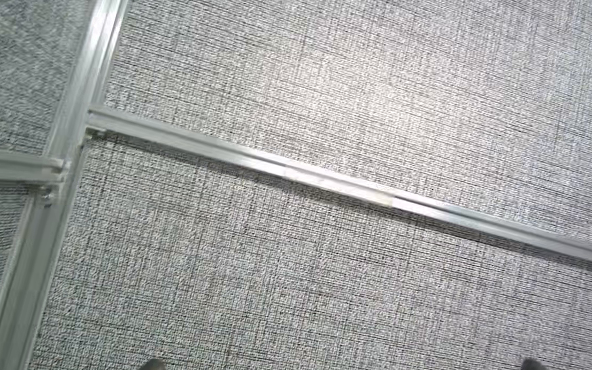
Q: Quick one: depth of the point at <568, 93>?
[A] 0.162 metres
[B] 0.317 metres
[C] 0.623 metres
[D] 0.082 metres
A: C
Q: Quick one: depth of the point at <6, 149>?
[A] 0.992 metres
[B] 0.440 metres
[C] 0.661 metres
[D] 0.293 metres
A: B
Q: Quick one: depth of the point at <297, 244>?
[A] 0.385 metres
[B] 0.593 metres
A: B
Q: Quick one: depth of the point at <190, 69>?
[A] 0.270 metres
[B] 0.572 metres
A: B
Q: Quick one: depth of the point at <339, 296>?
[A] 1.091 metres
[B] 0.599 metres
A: B
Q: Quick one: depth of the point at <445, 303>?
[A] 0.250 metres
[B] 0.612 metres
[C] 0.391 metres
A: B
